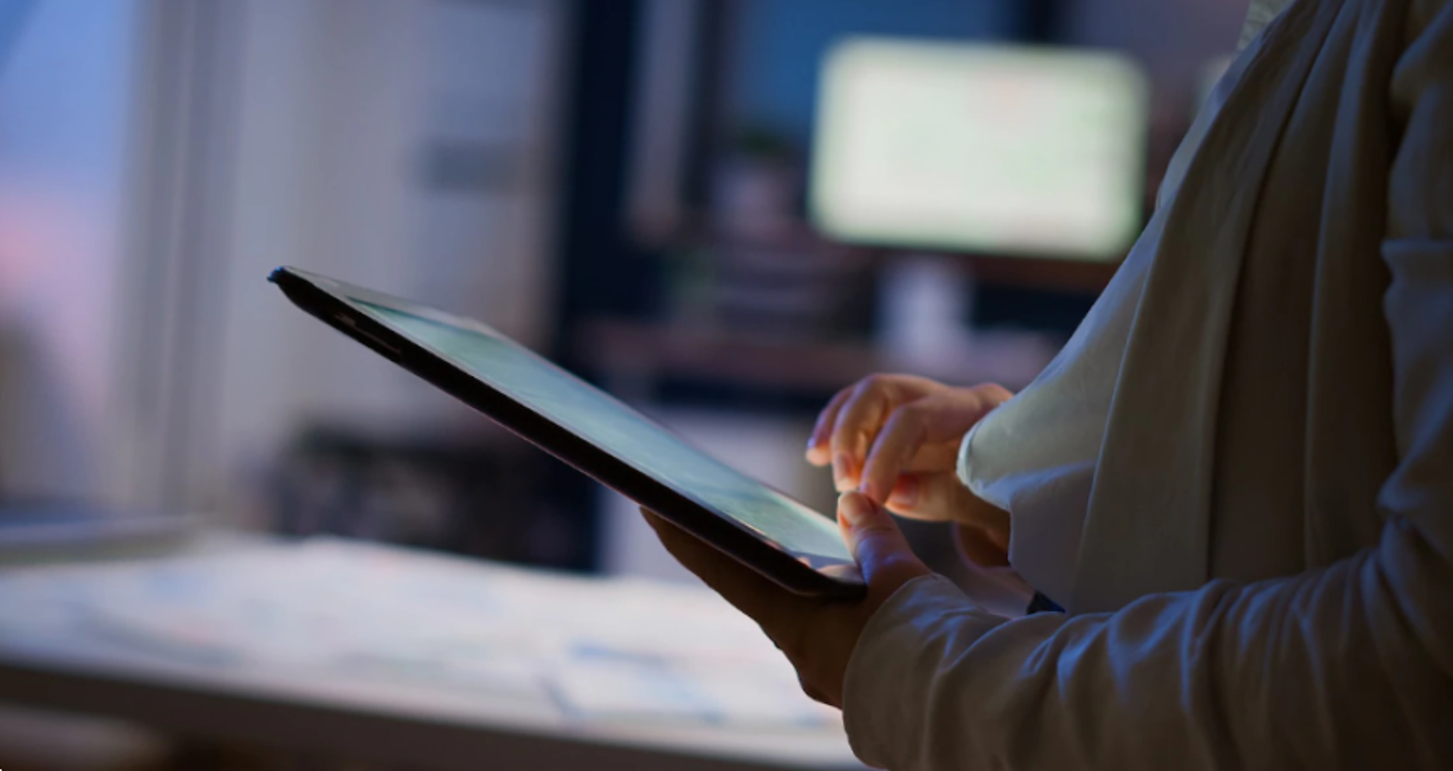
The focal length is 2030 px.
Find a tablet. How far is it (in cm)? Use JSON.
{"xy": [593, 434], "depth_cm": 72.3}
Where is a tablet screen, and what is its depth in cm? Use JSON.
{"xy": [620, 432], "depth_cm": 75.3}
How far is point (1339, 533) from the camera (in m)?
0.670
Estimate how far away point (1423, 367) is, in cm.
65.0
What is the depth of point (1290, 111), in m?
0.685
